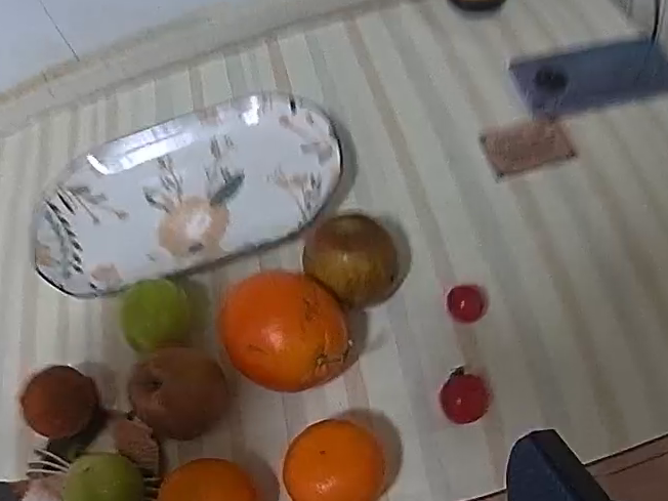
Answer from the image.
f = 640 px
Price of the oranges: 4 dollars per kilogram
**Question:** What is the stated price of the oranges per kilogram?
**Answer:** The stated price of the oranges is 4 dollars per kilogram.

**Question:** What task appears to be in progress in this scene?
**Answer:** A gripper appears to be sorting or picking up fruit on a table, possibly to place it on the plate.

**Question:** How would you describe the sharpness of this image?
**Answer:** Somewhat soft and blurry

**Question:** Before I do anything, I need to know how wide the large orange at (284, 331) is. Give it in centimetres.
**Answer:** 8.6 cm

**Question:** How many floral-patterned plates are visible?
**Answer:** One plate

